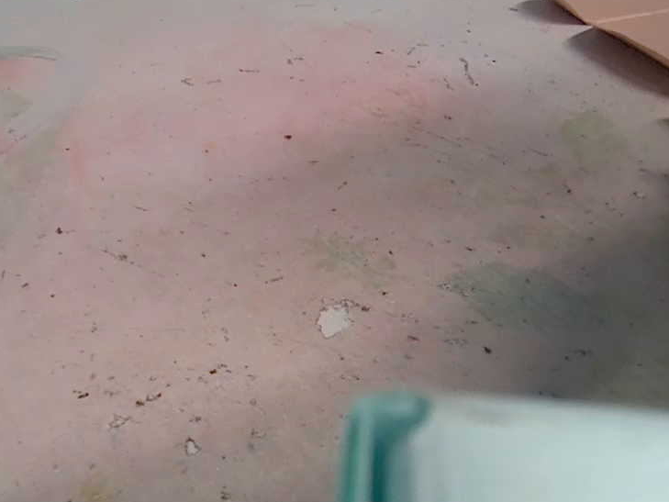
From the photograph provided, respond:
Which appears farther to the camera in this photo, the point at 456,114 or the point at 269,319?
the point at 456,114

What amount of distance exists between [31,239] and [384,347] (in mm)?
127

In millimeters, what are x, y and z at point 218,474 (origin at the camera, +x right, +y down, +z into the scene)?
(-30, 53, 150)

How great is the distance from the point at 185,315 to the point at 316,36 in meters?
0.210

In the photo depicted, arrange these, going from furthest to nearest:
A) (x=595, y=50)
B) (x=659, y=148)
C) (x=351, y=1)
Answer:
(x=351, y=1) → (x=595, y=50) → (x=659, y=148)

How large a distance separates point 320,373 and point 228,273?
2.02 inches

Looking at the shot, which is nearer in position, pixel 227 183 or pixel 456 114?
pixel 227 183

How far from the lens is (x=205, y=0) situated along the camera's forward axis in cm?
39.1

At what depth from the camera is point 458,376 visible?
0.182 metres

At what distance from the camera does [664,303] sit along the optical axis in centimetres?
21.4

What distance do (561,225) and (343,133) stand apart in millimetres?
99

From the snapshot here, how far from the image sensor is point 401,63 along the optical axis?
0.343 meters

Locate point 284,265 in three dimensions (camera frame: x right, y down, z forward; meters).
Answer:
(-0.018, 0.007, 0.216)

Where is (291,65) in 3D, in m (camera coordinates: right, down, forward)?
(-0.023, -0.081, 0.335)

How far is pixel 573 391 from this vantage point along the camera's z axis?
0.180m

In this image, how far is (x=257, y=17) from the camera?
1.238 ft

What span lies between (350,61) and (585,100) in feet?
0.384

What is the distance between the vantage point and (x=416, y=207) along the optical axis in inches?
9.76

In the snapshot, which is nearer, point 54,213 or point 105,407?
point 105,407

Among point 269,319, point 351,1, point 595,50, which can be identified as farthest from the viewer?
point 351,1

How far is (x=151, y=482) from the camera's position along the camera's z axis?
14.7 centimetres

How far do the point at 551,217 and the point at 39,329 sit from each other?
0.613 ft

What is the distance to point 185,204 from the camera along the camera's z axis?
0.239 meters
